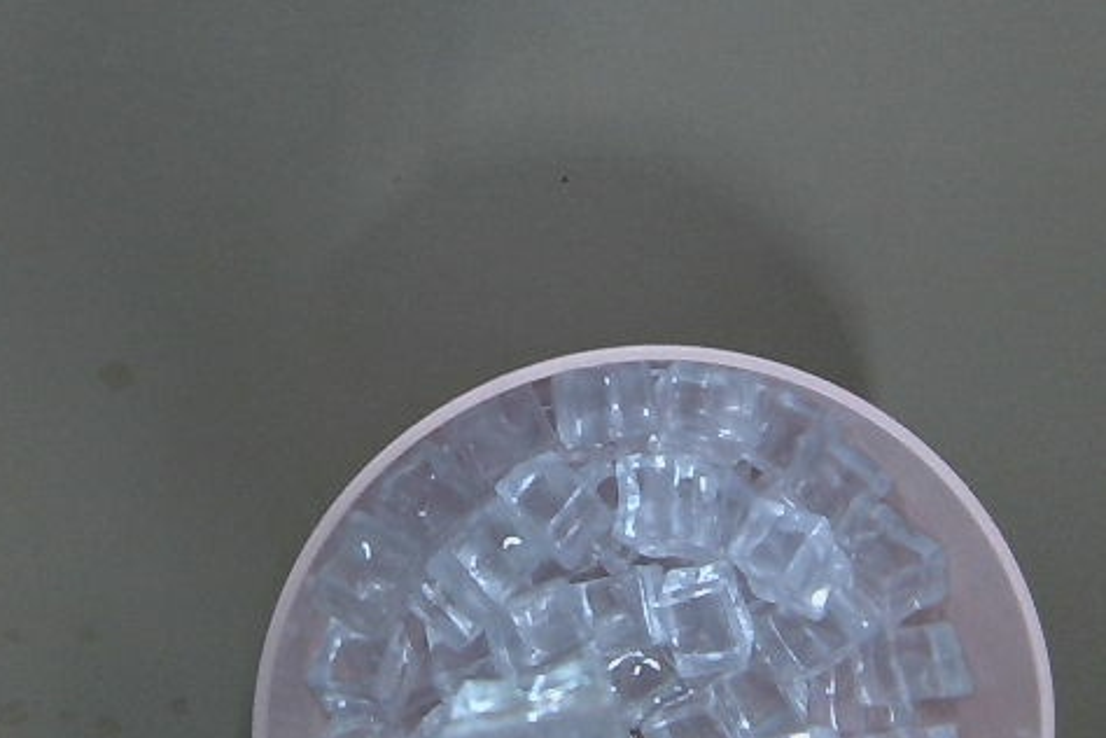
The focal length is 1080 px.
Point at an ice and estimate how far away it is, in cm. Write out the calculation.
Position in the image: (787, 552)
Edges: (738, 535), (850, 581)
Apparent size = sqrt((850 - 738)**2 + (581 - 535)**2) = 121 px
True size ~ 3.2 cm
Depth = focal length * true size / apparent size = 1080 * 3.2 / 121 = 28.6 cm
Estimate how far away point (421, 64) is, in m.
0.349
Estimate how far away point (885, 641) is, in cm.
29.7
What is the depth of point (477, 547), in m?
0.298
